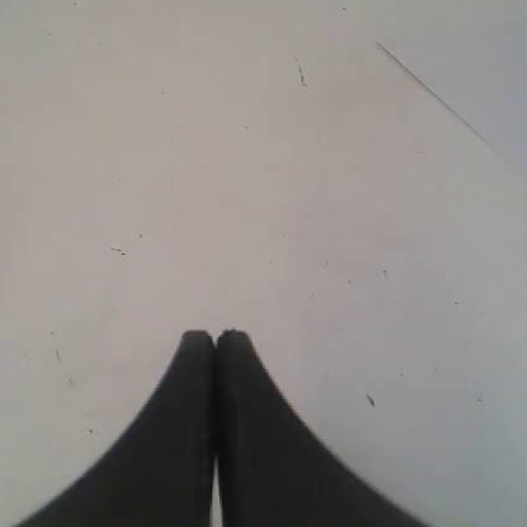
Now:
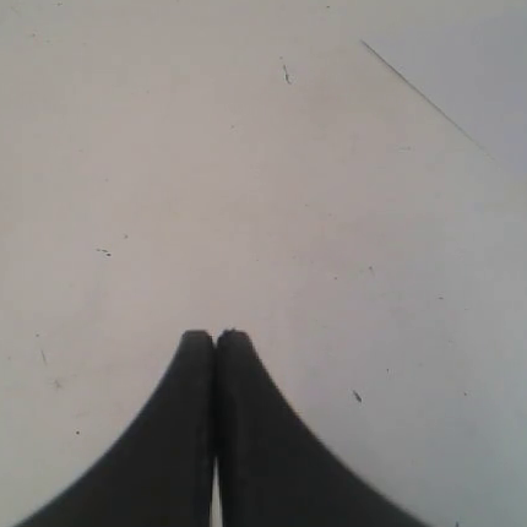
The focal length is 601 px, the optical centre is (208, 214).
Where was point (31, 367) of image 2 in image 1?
[44, 365]
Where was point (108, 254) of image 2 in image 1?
[121, 253]
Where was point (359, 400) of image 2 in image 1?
[372, 403]
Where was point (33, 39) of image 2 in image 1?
[47, 39]
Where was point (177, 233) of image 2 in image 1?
[189, 233]
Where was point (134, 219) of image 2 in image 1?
[146, 220]
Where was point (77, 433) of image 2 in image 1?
[89, 431]
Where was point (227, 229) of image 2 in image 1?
[239, 230]
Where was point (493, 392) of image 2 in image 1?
[506, 398]
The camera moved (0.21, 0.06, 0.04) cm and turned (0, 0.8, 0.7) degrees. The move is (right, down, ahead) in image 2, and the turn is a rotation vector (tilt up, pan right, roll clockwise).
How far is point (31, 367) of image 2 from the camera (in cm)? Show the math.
Match in image 1: (44, 365)
Lens distortion: small
With the camera's turn undone = (44, 365) rotated by (0, -0.8, -0.7) degrees = (37, 368)
Disparity in x = 37 − 31 = 6 px, too small to triangulate
Depth ≈ 26.8 cm
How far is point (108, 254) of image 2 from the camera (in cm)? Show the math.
Match in image 1: (121, 253)
Lens distortion: small
With the camera's turn undone = (121, 253) rotated by (0, -0.8, -0.7) degrees = (113, 254)
Disparity in x = 113 − 108 = 5 px, too small to triangulate
Depth ≈ 32.0 cm
